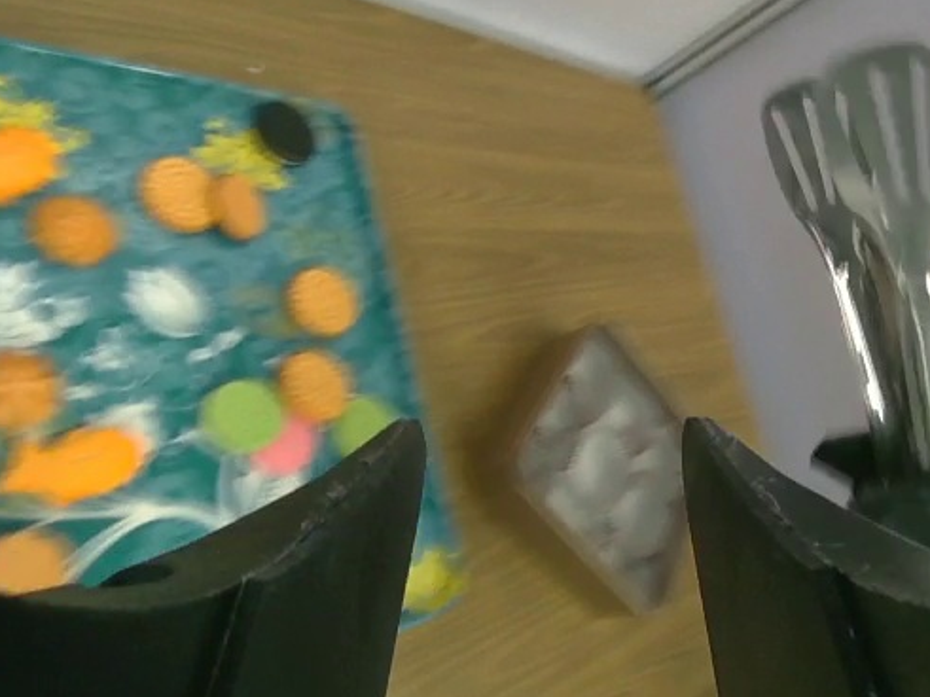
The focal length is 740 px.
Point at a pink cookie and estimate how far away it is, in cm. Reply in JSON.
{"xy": [294, 446], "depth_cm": 45.7}
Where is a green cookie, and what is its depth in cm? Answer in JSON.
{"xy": [239, 415], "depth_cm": 43.1}
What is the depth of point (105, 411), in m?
0.393
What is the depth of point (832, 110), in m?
0.265
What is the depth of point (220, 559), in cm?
7.8
